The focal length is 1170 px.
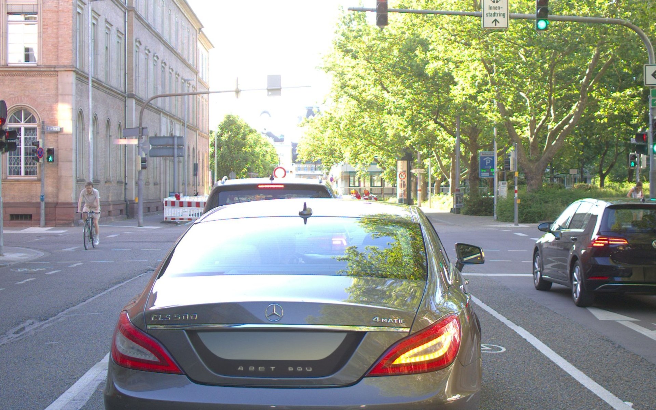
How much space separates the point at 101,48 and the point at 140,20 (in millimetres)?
12314

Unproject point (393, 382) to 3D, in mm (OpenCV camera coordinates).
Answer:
(295, 783, 5085)

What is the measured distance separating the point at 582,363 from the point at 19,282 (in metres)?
11.5

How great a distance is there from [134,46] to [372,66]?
758 inches

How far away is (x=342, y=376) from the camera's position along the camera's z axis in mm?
5075

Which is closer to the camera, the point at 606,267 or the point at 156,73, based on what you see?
the point at 606,267

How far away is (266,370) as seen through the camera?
5221 millimetres

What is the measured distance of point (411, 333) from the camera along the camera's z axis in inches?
203

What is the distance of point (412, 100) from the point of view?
75258mm

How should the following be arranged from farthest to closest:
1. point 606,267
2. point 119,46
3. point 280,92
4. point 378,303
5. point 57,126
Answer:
point 119,46, point 280,92, point 57,126, point 606,267, point 378,303

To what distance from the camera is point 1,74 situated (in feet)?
145

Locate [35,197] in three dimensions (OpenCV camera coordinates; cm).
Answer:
(-1103, -10, 4438)

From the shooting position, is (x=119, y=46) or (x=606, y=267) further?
(x=119, y=46)

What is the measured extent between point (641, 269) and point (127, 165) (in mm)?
41904

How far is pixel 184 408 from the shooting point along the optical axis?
5.14m

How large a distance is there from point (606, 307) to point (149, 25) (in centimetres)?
4732

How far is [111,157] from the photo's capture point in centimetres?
5022

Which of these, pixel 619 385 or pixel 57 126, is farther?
pixel 57 126

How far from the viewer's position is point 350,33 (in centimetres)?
7111

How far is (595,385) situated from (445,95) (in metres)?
57.2

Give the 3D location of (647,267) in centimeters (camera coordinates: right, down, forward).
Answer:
(391, 80, 1422)

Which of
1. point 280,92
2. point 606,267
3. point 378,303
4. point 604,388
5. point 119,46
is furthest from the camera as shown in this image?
point 119,46

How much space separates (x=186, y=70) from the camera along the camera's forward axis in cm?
7352
